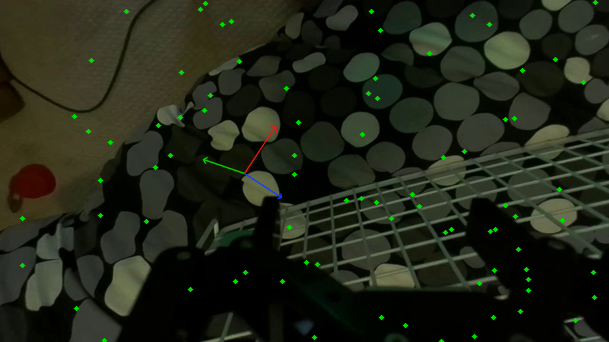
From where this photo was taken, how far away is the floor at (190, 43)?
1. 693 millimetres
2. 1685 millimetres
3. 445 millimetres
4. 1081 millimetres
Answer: 4
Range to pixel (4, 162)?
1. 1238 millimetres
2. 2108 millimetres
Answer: 1
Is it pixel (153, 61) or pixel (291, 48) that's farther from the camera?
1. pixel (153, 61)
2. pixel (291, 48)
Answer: 1
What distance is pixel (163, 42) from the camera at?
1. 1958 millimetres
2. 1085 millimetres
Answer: 2
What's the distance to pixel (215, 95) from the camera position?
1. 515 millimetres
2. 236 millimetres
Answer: 1
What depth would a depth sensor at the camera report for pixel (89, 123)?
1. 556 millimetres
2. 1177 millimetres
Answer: 2
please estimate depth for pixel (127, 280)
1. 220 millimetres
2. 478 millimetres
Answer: 2
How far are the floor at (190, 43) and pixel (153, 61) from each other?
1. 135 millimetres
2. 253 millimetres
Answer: 1
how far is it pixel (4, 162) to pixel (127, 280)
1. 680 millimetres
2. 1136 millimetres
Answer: 2
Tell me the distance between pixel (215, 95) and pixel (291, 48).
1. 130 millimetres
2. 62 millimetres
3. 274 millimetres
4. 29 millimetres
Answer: 1
